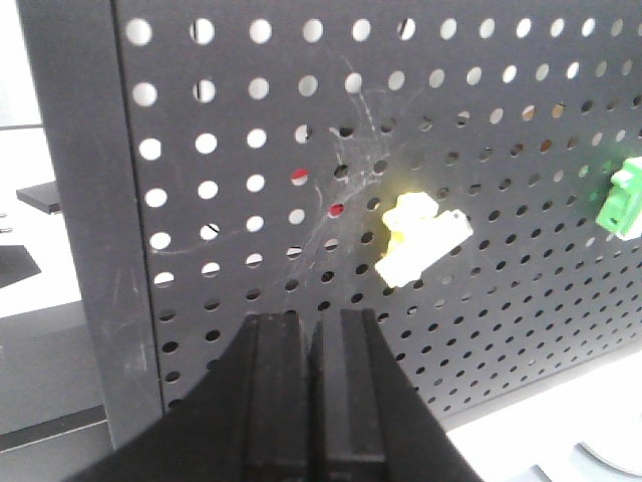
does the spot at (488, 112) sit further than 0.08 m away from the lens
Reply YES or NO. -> YES
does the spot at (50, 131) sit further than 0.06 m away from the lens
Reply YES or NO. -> YES
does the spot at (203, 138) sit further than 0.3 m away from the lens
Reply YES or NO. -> NO
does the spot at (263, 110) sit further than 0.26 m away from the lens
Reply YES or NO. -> NO
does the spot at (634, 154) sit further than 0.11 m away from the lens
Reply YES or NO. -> YES
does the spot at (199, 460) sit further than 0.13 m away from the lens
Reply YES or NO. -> NO
